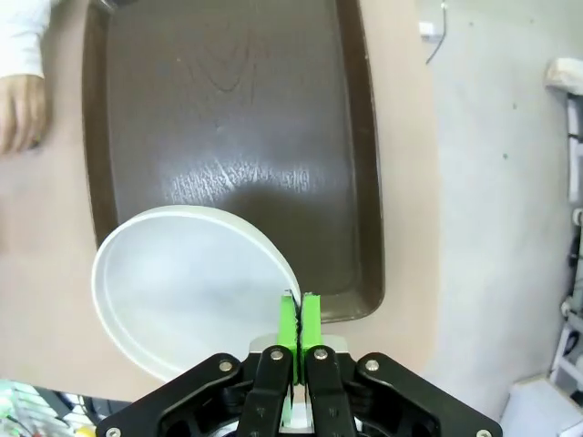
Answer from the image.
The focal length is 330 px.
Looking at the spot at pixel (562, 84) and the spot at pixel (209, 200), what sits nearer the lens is the spot at pixel (209, 200).
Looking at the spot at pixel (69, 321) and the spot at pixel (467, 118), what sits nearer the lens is the spot at pixel (69, 321).
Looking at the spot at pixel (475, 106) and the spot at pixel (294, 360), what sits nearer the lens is the spot at pixel (294, 360).
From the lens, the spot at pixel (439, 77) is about 121 cm away.
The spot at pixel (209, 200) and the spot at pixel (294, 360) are 23 cm apart.
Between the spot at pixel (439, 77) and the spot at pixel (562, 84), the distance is 73 cm.
